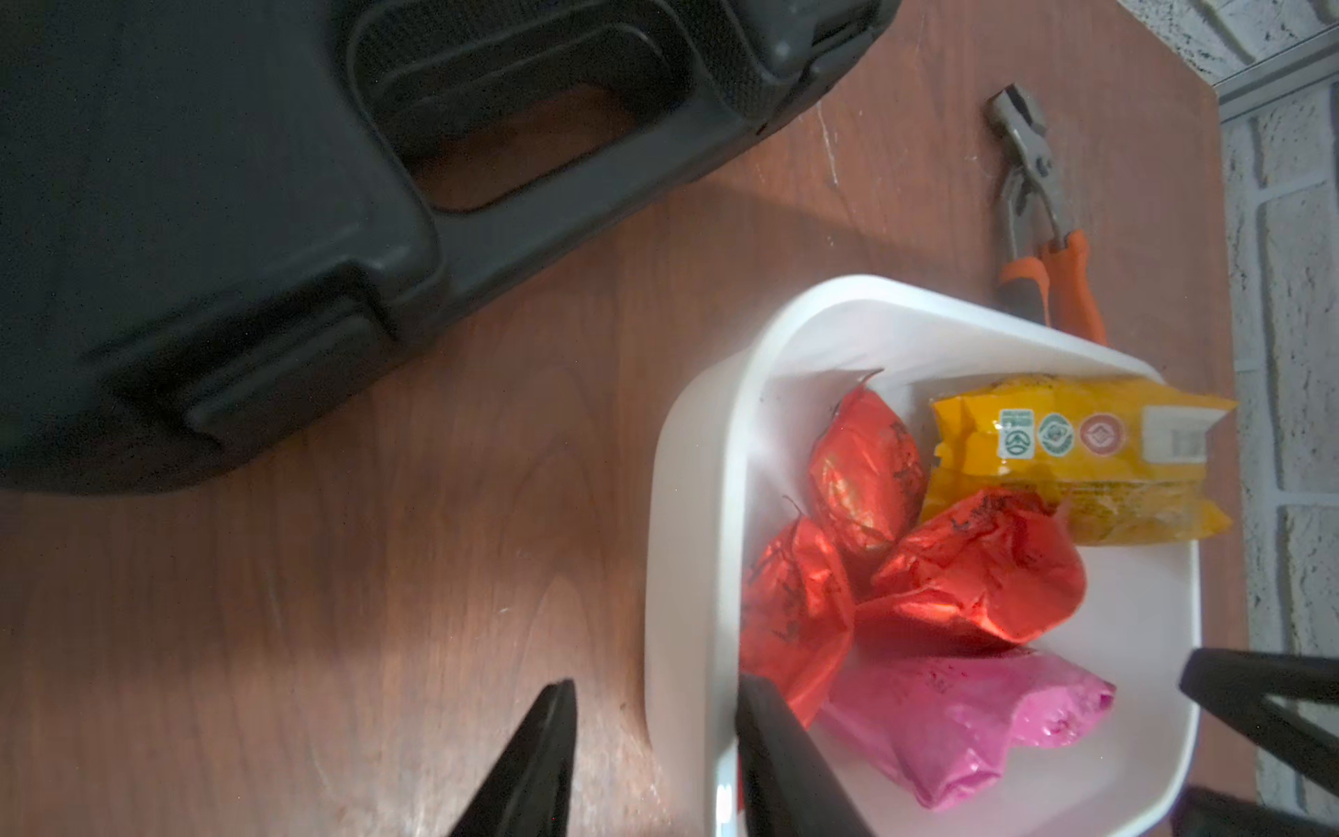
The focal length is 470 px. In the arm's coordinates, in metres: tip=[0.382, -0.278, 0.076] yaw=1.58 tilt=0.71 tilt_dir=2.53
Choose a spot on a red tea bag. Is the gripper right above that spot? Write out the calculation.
Red tea bag: at (797, 614)
Going straight down, the gripper lands at: (661, 693)
Offset right in the picture ≈ 0.064 m
Offset up in the picture ≈ -0.001 m
Picture right, in the arm's axes = (cos(yaw), sin(yaw)) = (cos(1.58), sin(1.58)) = (-0.009, 1.000)
Picture up, in the arm's axes = (-sin(yaw), cos(yaw)) = (-1.000, -0.009)
Move = offset right × picture right + offset up × picture up = 0.064 × (-0.009, 1.000) + (-0.001) × (-1.000, -0.009) = (0.000, 0.064) m
Goal = tip + move = (0.382, -0.278) + (0.000, 0.064) = (0.382, -0.214) m
Length of the move = √(0.000² + 0.064²) = 0.064 m
Lined up (within 0.02 m)? 0.064 ≥ 0.02, so no
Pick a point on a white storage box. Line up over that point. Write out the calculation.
White storage box: at (955, 333)
Going straight down, the gripper lands at: (661, 693)
Offset right in the picture ≈ 0.097 m
Offset up in the picture ≈ 0.080 m
Picture right, in the arm's axes = (cos(yaw), sin(yaw)) = (cos(1.58), sin(1.58)) = (-0.009, 1.000)
Picture up, in the arm's axes = (-sin(yaw), cos(yaw)) = (-1.000, -0.009)
Move = offset right × picture right + offset up × picture up = 0.097 × (-0.009, 1.000) + 0.080 × (-1.000, -0.009) = (-0.081, 0.096) m
Goal = tip + move = (0.382, -0.278) + (-0.081, 0.096) = (0.301, -0.182) m
Length of the move = √((-0.081)² + 0.096²) = 0.126 m
Lined up to begin with (within 0.02 m)? 0.126 ≥ 0.02, so no
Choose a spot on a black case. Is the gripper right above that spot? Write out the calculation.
Black case: at (234, 263)
Going straight down, the gripper lands at: (661, 693)
Offset right in the picture ≈ -0.069 m
Offset up in the picture ≈ 0.071 m
Picture right, in the arm's axes = (cos(yaw), sin(yaw)) = (cos(1.58), sin(1.58)) = (-0.009, 1.000)
Picture up, in the arm's axes = (-sin(yaw), cos(yaw)) = (-1.000, -0.009)
Move = offset right × picture right + offset up × picture up = -0.069 × (-0.009, 1.000) + 0.071 × (-1.000, -0.009) = (-0.070, -0.070) m
Goal = tip + move = (0.382, -0.278) + (-0.070, -0.070) = (0.312, -0.348) m
Length of the move = √((-0.070)² + (-0.070)²) = 0.099 m
Lined up (within 0.02 m)? 0.099 ≥ 0.02, so no
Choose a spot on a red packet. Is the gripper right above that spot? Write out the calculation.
Red packet: at (983, 573)
Going straight down, the gripper lands at: (661, 693)
Offset right in the picture ≈ 0.127 m
Offset up in the picture ≈ 0.010 m
Picture right, in the arm's axes = (cos(yaw), sin(yaw)) = (cos(1.58), sin(1.58)) = (-0.009, 1.000)
Picture up, in the arm's axes = (-sin(yaw), cos(yaw)) = (-1.000, -0.009)
Move = offset right × picture right + offset up × picture up = 0.127 × (-0.009, 1.000) + 0.010 × (-1.000, -0.009) = (-0.011, 0.127) m
Goal = tip + move = (0.382, -0.278) + (-0.011, 0.127) = (0.371, -0.151) m
Length of the move = √((-0.011)² + 0.127²) = 0.127 m
Lined up (within 0.02 m)? 0.127 ≥ 0.02, so no
